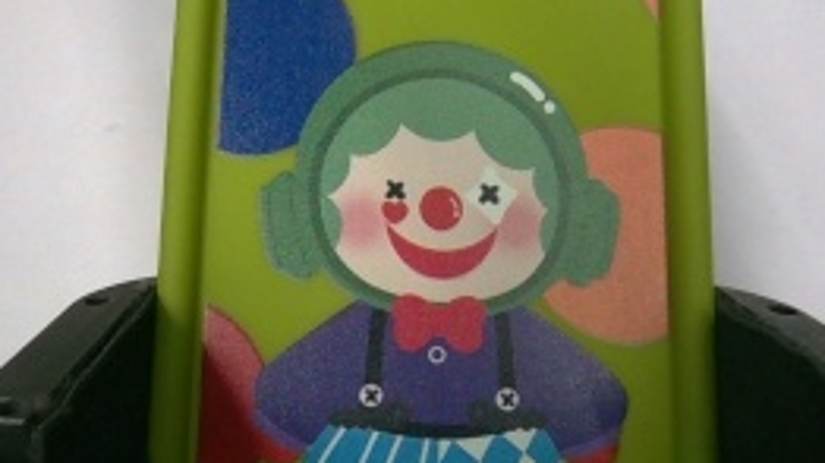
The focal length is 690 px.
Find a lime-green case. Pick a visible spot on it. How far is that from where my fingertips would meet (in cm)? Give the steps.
Where the fingertips would meet: pixel (413, 307), depth ~ 11.2 cm
Lime-green case: pixel (436, 433), depth ~ 7.8 cm
Forward = object depth - fingertip depth = 7.8 - 11.2 = -3.4 cm
Right of the fingertips ~ 0.0 cm
Down from the fingertips ~ 1.2 cm
Distance = sqrt(forward**2 + right**2 + down**2) = sqrt((-3.4)**2 + 0.0**2 + 1.2**2) = 3.6 cm
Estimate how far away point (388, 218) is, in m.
0.081
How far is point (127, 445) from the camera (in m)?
0.074
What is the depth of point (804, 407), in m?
0.066
